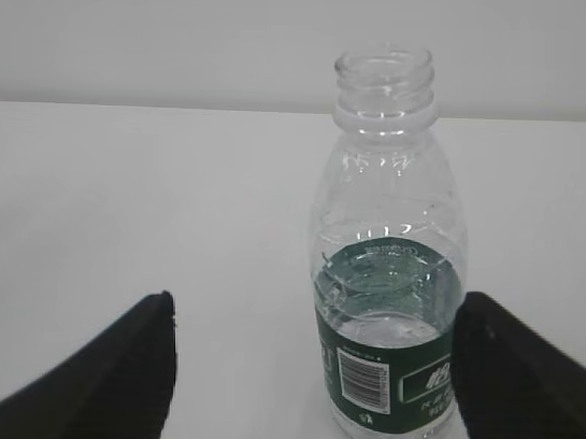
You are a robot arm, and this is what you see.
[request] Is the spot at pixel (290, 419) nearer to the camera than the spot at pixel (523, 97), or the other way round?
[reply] It looks like the spot at pixel (290, 419) is nearer.
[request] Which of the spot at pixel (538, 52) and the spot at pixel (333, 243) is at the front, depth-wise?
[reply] Should be the spot at pixel (333, 243).
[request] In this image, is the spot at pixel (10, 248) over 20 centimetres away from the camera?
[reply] Yep.
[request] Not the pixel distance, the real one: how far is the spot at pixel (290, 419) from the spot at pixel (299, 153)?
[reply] Around 25.4 centimetres.
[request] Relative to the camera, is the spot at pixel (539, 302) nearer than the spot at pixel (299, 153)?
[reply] Yep.
